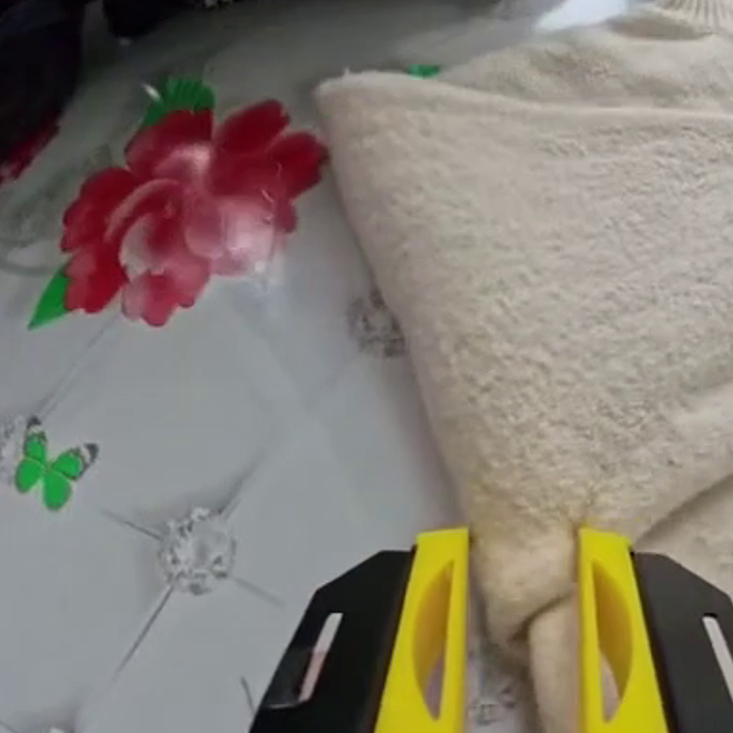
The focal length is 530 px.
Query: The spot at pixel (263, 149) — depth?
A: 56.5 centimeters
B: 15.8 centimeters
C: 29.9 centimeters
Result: C
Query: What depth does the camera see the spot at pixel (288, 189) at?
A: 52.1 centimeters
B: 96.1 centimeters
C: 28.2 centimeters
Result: C
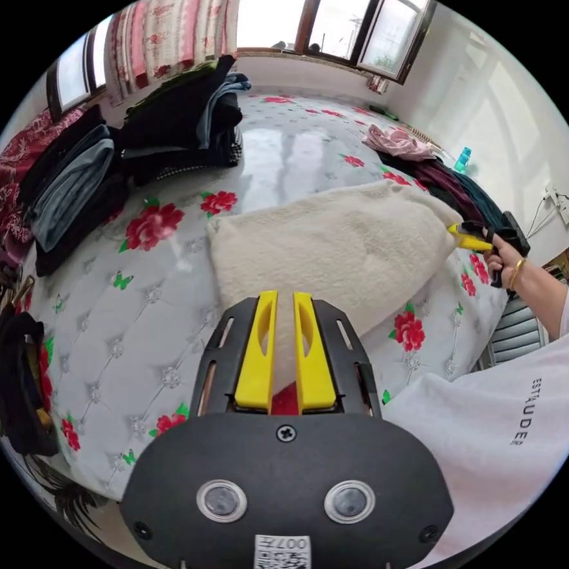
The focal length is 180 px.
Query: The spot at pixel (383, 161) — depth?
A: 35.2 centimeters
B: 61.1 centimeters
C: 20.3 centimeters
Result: B
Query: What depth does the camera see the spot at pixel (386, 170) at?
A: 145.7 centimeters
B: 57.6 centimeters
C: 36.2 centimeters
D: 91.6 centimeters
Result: B
